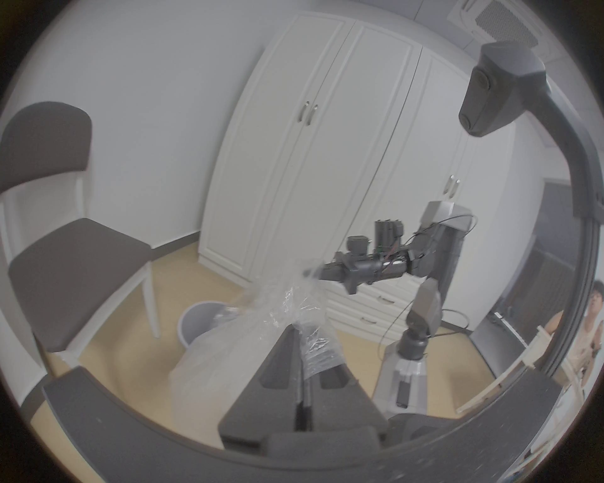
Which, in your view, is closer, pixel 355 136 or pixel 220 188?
pixel 355 136

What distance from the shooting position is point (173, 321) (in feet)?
1.905

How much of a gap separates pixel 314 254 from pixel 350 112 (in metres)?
0.714

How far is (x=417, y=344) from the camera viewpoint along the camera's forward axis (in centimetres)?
33.7

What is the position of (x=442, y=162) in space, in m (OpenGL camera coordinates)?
(0.672, 0.383, -0.582)

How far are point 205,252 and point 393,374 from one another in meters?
1.125

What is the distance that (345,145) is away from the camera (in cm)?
65.9

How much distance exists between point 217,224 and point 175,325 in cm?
58.3

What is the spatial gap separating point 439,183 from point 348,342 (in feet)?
3.330

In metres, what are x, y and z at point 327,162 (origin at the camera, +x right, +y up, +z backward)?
(0.114, 0.364, -0.697)

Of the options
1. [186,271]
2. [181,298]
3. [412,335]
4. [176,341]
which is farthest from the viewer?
[186,271]

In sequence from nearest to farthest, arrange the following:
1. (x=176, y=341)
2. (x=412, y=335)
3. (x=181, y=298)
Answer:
(x=412, y=335) < (x=176, y=341) < (x=181, y=298)

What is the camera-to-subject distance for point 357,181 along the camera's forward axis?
2.294 ft

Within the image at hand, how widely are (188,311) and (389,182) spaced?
0.958 m

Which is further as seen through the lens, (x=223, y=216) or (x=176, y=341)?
(x=223, y=216)

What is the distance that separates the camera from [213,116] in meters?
0.773

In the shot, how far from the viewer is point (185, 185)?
2.835ft

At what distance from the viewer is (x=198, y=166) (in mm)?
894

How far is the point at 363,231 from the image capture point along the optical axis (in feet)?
2.470

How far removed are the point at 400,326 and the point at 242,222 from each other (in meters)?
1.157

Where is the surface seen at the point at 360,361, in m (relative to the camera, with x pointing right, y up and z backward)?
(0.333, -0.683, -0.775)

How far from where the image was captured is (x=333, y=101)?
0.601 m

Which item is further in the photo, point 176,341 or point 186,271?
point 186,271
